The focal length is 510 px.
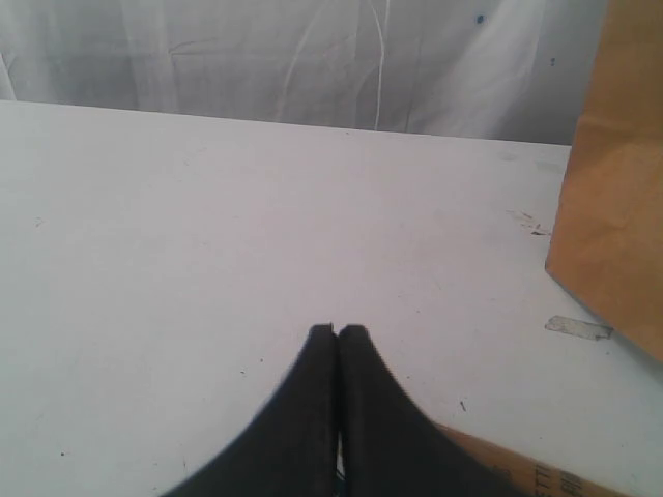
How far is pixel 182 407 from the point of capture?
0.306m

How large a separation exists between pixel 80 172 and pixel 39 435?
1.087 feet

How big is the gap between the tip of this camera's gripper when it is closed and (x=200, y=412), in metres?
0.216

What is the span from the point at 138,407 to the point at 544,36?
2.336 feet

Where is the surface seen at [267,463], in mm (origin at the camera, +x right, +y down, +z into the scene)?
(-8, 30, 66)

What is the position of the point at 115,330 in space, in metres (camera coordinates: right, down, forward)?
(-0.148, 0.073, 0.354)

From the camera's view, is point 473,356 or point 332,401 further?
point 473,356

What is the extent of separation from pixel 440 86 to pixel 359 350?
74.3 centimetres

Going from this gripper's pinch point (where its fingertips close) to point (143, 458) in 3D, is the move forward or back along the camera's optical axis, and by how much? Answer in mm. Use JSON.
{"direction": "forward", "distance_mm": 157}

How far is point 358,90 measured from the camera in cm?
79.0

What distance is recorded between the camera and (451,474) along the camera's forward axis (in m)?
0.063

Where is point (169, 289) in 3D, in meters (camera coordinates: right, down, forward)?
(-0.124, 0.049, 0.396)

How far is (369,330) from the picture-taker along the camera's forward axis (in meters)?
0.376

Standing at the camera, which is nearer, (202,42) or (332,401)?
(332,401)

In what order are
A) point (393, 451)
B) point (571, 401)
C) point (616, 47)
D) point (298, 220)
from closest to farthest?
point (393, 451) → point (571, 401) → point (616, 47) → point (298, 220)

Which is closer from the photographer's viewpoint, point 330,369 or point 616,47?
point 330,369

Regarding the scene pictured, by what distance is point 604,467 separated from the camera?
0.975 feet

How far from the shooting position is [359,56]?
762 mm

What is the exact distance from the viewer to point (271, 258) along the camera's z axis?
0.444m

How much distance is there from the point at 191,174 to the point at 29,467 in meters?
0.350

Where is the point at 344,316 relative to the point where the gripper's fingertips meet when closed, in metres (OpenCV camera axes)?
(0.009, 0.037, 0.268)

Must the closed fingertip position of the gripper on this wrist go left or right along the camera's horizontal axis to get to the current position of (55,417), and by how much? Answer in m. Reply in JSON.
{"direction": "left", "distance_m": 0.158}

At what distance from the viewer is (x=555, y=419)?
32.3 centimetres

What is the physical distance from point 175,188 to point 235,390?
0.277 m

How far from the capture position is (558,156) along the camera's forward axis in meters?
0.712

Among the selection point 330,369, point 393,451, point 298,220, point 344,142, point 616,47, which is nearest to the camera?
point 393,451

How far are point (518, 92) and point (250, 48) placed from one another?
0.410m
